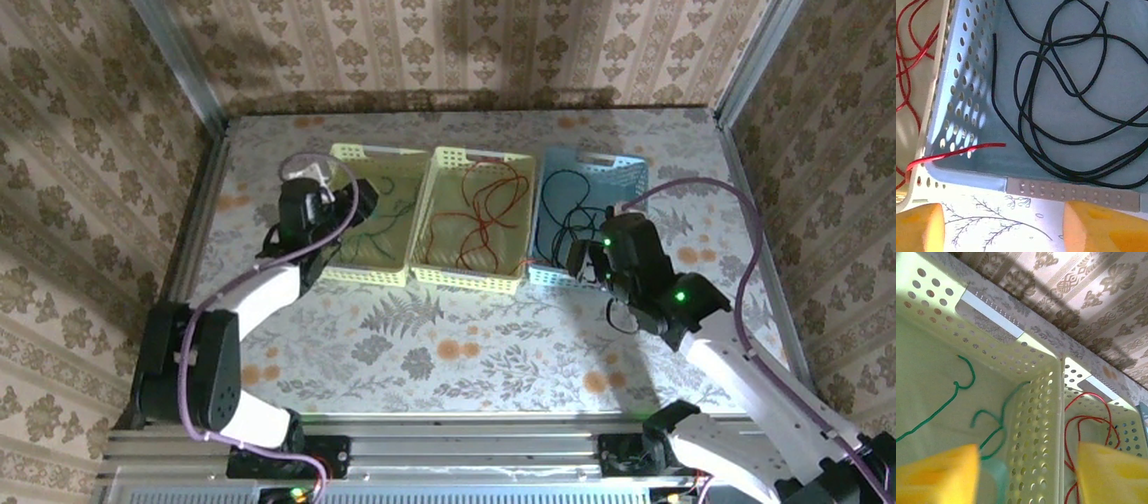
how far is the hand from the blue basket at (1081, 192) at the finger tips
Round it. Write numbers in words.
Ten centimetres.
